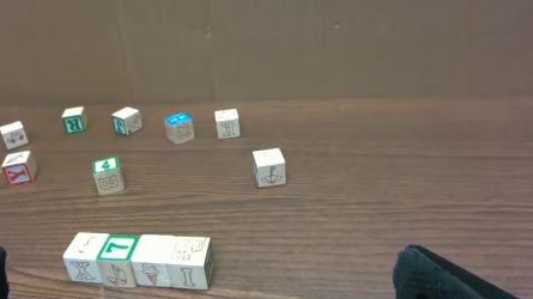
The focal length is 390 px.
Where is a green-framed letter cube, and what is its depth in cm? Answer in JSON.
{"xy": [115, 268], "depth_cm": 30.9}
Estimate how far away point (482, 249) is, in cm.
30.8
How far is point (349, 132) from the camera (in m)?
0.50
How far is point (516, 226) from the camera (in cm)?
32.5
